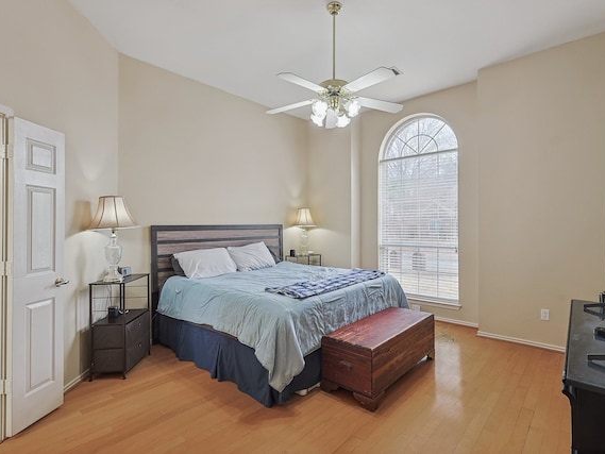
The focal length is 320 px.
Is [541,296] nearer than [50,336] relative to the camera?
No

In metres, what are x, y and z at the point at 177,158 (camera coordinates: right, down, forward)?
(-1.54, -0.84, 4.05)

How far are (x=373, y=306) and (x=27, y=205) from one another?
292cm

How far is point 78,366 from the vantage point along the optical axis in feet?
9.46

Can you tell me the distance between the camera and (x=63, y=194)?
261 cm

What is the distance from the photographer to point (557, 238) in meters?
3.33

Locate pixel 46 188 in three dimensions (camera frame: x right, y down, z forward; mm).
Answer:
(-1885, -282, 2450)

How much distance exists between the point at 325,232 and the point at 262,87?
2457 mm

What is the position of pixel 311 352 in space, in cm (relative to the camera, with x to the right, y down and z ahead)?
(7, 98, 255)

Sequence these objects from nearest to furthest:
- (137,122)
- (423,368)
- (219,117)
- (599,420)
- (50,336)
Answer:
(599,420) → (50,336) → (423,368) → (137,122) → (219,117)

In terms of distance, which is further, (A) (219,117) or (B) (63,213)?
(A) (219,117)

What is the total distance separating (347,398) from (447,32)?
341cm

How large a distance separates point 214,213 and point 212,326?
1.90 meters

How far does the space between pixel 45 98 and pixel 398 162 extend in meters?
4.19

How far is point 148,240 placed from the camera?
3.79m

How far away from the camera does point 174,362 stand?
331 centimetres

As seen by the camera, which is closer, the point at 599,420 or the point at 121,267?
the point at 599,420

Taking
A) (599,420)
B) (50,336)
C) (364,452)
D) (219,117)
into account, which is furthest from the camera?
(219,117)

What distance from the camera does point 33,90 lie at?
2.43 meters

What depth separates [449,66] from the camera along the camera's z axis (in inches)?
147

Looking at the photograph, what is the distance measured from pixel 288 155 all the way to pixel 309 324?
11.7 feet

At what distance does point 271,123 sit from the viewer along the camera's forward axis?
522 cm

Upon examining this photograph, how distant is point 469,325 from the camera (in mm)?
4204
